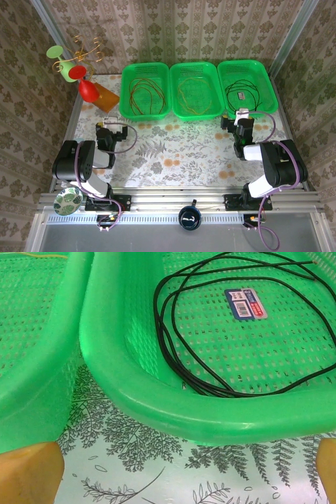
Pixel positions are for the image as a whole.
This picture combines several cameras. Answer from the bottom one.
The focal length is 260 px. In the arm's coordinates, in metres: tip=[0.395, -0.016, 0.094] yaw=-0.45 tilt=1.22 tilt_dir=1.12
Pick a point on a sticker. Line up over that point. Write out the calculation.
Sticker: at (245, 304)
Spot straight below the gripper: (190, 453)
Gap right in the image: about 0.063 m
Gap up in the image: about 0.189 m
Image right, in the arm's axes = (cos(yaw), sin(yaw)) = (cos(-0.45), sin(-0.45)) = (0.900, -0.435)
Image up, in the arm's axes = (-sin(yaw), cos(yaw)) = (0.435, 0.900)
Move = gap right * image right + gap up * image up = 0.063 * (0.900, -0.435) + 0.189 * (0.435, 0.900) = (0.139, 0.143) m
Goal = tip + move = (0.395, -0.016) + (0.139, 0.143) = (0.534, 0.127) m
Distance to move = sqrt(0.139^2 + 0.143^2) = 0.199 m
Lined up to begin with (within 0.02 m)? 0.199 >= 0.02, so no
